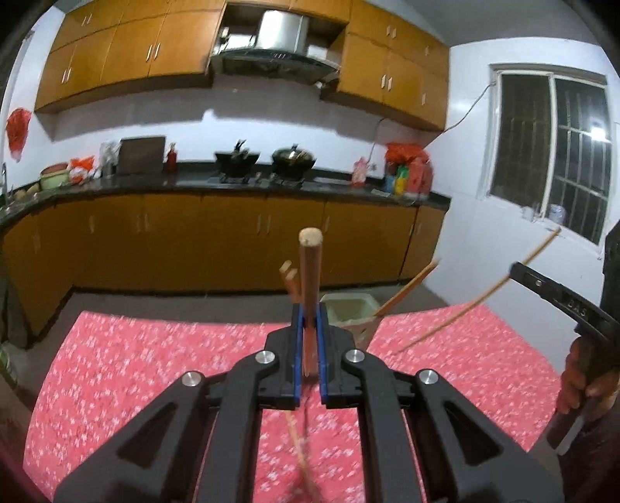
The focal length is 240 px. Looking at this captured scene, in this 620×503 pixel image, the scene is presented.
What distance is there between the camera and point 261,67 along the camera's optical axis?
1253mm

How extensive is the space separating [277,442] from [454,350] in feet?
1.488

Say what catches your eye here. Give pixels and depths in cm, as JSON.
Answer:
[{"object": "pale bin", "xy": [349, 308], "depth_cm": 38.3}, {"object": "kitchen counter", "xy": [194, 186], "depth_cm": 118.0}, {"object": "wooden stick", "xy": [309, 271], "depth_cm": 9.0}, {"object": "red flowered cloth", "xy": [136, 368], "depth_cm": 29.9}, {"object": "wooden holder", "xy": [364, 329], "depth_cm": 34.1}]

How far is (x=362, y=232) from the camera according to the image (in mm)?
1644

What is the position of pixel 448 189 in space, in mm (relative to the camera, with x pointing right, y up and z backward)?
(1229, 561, -1792)

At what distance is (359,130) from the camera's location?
1.885 meters

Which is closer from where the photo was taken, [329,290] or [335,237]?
[335,237]

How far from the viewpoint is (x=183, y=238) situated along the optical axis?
4.182ft

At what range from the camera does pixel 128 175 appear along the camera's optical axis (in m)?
1.338

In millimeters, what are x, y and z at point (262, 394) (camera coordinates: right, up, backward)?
(-15, -44, -64)

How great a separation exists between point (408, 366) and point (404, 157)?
1.908m

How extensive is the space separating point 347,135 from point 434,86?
0.976m

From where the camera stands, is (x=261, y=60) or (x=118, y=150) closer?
(x=261, y=60)

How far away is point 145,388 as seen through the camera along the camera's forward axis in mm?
271

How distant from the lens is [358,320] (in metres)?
0.327

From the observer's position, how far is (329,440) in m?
0.265

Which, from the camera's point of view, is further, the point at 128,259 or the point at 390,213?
the point at 390,213

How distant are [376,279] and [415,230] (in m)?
0.513
